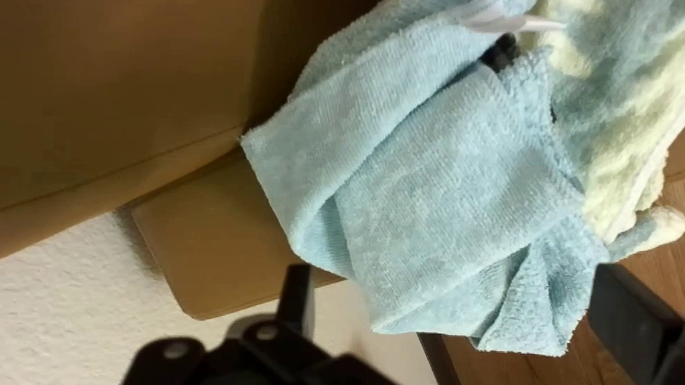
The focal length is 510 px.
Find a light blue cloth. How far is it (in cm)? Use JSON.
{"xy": [407, 159], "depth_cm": 23.0}
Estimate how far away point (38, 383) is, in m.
0.31
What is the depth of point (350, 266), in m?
0.27
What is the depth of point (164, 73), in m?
0.23
